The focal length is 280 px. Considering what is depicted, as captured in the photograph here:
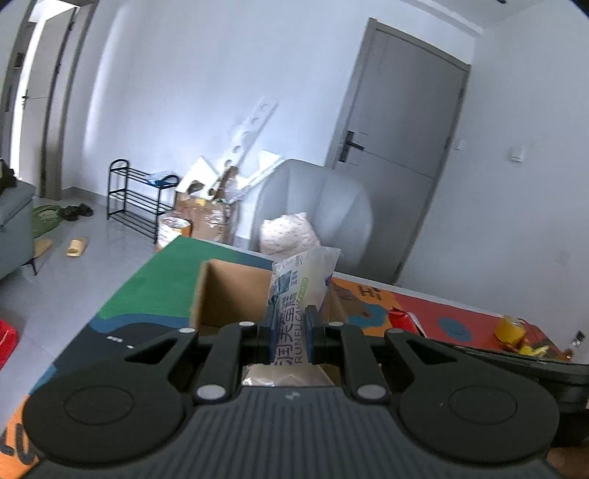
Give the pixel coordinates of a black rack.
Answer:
[136, 199]

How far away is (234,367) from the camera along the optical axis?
0.07 meters

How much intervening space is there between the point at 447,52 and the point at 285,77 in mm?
1341

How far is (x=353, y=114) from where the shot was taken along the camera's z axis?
1.79m

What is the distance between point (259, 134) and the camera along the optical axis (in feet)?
6.19

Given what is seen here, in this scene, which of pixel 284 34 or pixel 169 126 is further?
pixel 169 126

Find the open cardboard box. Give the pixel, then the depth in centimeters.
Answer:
[225, 295], 33.5 centimeters

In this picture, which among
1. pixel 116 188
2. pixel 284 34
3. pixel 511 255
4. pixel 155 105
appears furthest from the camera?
pixel 116 188

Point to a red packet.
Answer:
(403, 321)

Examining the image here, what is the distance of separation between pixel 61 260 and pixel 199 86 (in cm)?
162.4

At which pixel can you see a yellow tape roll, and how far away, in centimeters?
(510, 326), 49.6 centimeters

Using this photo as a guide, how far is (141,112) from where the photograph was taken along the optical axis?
1.86 m

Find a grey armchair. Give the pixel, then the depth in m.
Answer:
(324, 206), 1.162 m

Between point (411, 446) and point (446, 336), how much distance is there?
56.3 cm

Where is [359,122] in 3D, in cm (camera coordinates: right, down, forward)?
(49.6, -91.0, 181.5)

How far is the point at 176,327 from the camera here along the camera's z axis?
33.5cm

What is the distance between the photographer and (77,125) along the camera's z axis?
1857 millimetres

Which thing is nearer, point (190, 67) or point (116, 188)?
point (190, 67)

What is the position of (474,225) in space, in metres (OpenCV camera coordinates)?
(1.081, -0.127, 1.353)

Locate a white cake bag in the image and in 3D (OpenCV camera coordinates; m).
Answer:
(300,284), at (0.005, 0.021, 0.156)

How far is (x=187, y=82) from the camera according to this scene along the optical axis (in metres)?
1.76

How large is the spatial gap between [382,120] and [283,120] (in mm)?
736

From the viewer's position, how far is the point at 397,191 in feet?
6.51
